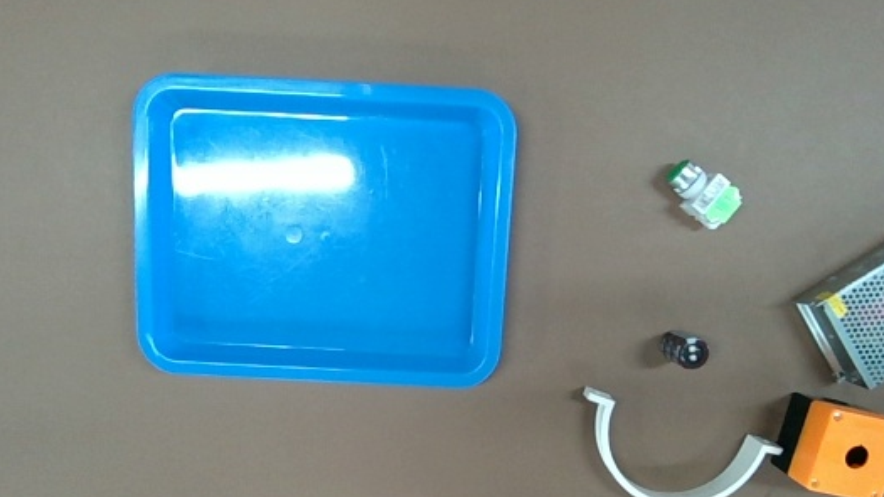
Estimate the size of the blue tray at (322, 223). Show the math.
True span ≈ 33.1 cm
Edge pixels: (136, 221), (507, 240)
Span in the image = √((507 - 136)² + (240 - 221)²) = 371 px
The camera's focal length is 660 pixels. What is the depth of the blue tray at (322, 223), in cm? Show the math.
Distance = focal length × true span / span in the image = 660 × 33.1 / 371 = 58.9 cm
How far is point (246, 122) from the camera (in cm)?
58.7
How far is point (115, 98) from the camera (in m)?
0.584
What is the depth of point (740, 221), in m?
0.608
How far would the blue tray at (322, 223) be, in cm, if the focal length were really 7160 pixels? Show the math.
Distance = focal length × true span / span in the image = 7160 × 33.1 / 371 = 638.8 cm
